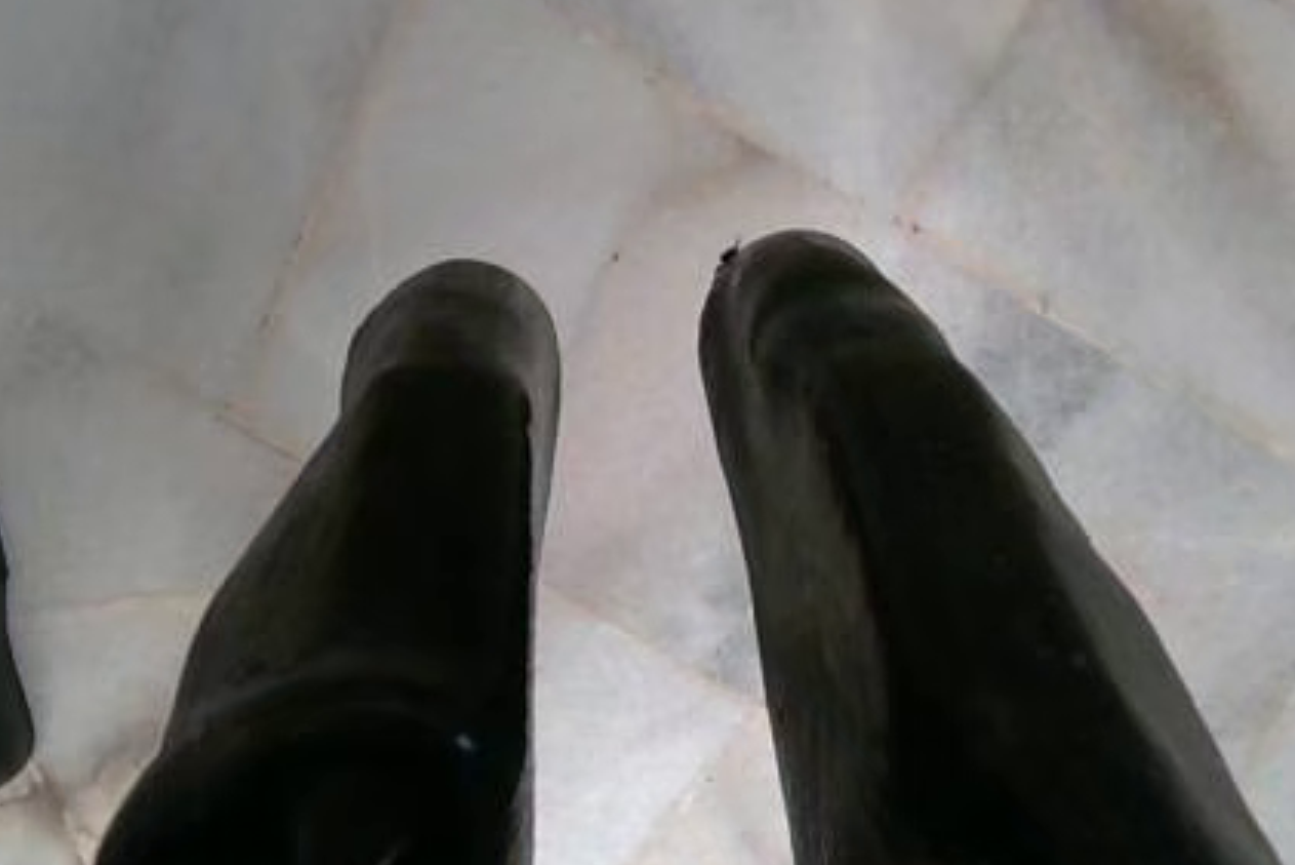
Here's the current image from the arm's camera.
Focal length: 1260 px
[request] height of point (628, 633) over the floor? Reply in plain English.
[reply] It's 0 mm up.
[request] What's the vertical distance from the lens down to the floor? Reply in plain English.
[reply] It's 649 mm up.
